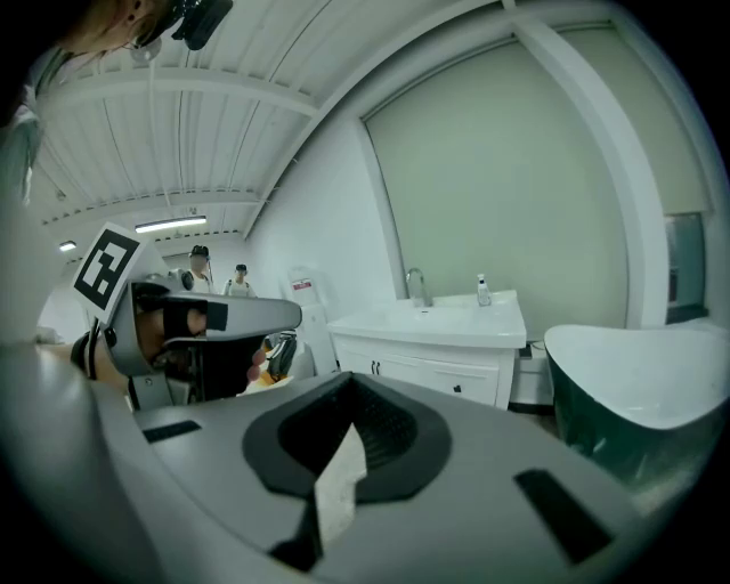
**Question:** Is pixel (405, 284) nearer than 200 centimetres to the camera or not?
**Answer:** Yes.

**Question:** Estimate how far from the lens pixel (444, 154) is. I need it in cm. A rough figure will do. Say it as you would aloud.
**Answer:** Eighty-eight centimetres.

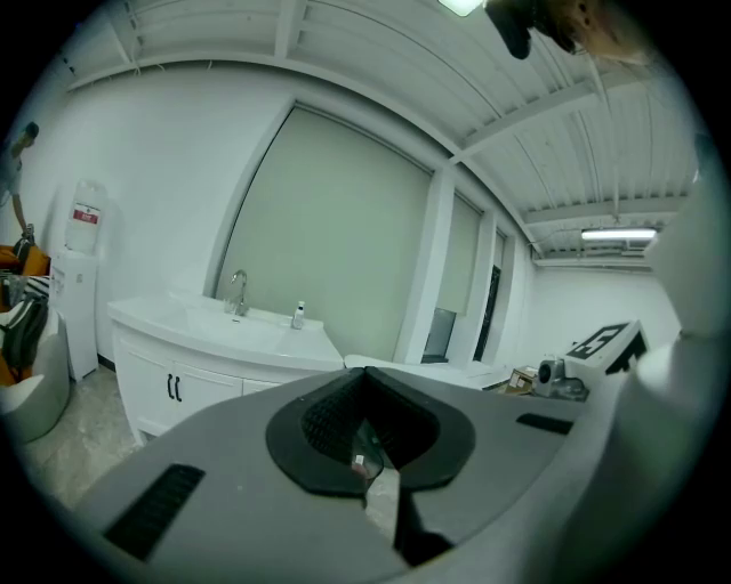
**Question:** Is pixel (224, 267) nearer than 200 centimetres to the camera or not?
**Answer:** Yes.

**Question:** Estimate how far from the lens pixel (234, 251) is. I need it in cm. A rough figure will do. Say it as you would aloud.
**Answer:** Ninety-four centimetres.

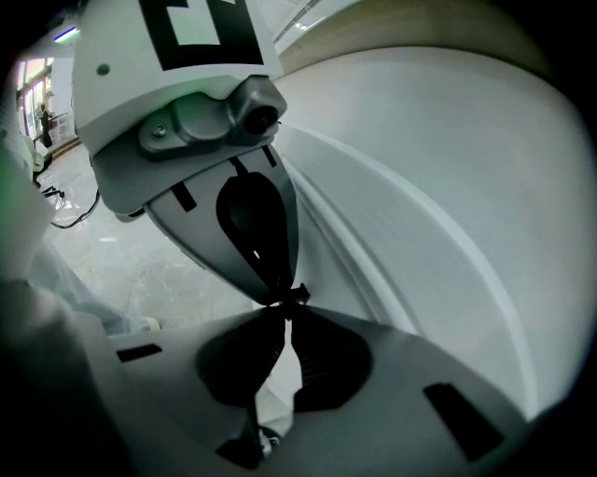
**Question:** Is pixel (218, 267) nearer than 10 centimetres to the camera or not?
**Answer:** Yes.

**Question:** Estimate how far from the lens pixel (187, 246) is. I need it in cm. A rough figure will do. Say it as you would aloud.
**Answer:** Six centimetres.

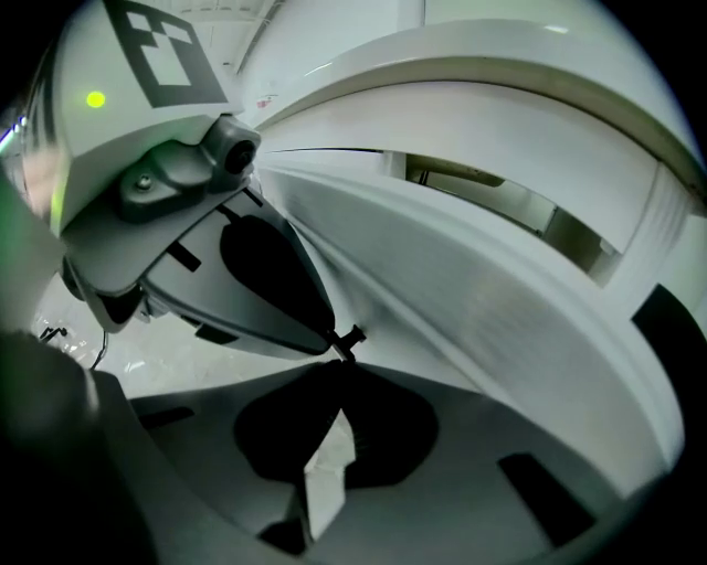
**Question:** Is pixel (207, 277) nearer than 10 centimetres to the camera or not?
**Answer:** Yes.

**Question:** Estimate how far from the lens pixel (215, 298) is. I need it in cm. A rough figure will do. Say it as you would aloud.
**Answer:** Seven centimetres.

